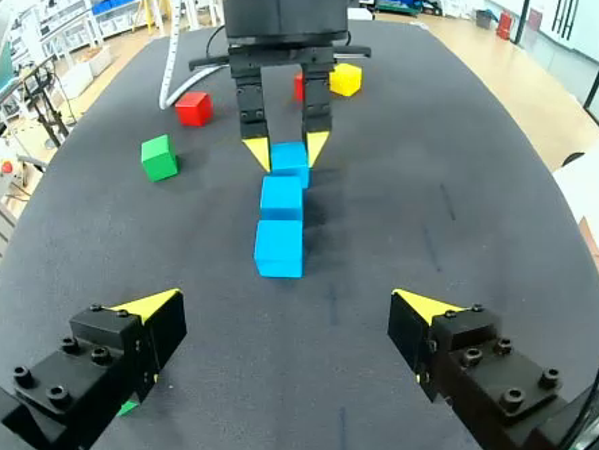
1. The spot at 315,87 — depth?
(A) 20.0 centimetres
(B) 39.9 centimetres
(A) 20.0 centimetres
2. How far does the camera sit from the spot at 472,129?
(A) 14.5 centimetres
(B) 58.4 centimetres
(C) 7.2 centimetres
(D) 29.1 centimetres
(D) 29.1 centimetres
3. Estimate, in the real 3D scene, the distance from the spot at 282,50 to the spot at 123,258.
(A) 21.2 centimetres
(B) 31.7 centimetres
(A) 21.2 centimetres
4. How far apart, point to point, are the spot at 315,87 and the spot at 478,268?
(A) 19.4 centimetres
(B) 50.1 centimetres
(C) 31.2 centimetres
(A) 19.4 centimetres
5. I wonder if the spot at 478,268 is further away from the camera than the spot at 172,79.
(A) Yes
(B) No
(B) No
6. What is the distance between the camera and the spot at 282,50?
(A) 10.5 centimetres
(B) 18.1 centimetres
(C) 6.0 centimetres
(B) 18.1 centimetres
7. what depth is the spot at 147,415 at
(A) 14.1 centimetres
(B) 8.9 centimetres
(A) 14.1 centimetres
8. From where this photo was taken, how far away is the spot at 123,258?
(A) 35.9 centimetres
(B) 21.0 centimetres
(B) 21.0 centimetres
